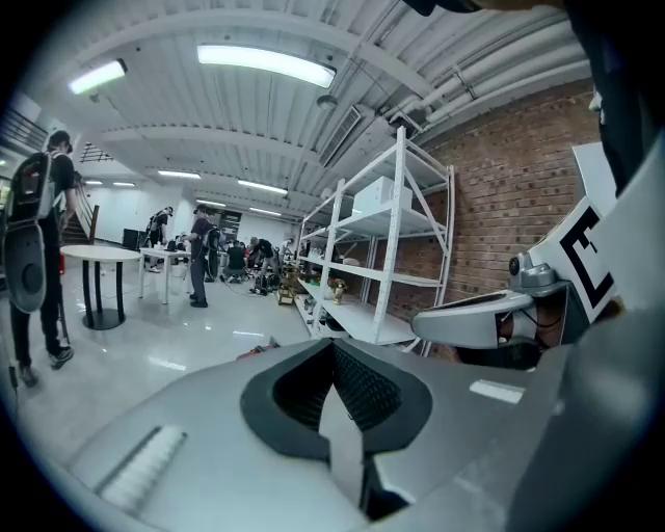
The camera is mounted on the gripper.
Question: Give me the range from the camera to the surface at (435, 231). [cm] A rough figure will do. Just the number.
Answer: 95

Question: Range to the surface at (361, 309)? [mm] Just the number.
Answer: 1561

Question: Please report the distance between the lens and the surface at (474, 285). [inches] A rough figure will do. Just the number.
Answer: 34

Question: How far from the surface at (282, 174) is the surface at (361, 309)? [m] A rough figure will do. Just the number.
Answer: 3.50

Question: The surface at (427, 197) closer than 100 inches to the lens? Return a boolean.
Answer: True

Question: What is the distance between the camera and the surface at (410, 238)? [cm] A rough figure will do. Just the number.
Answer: 147

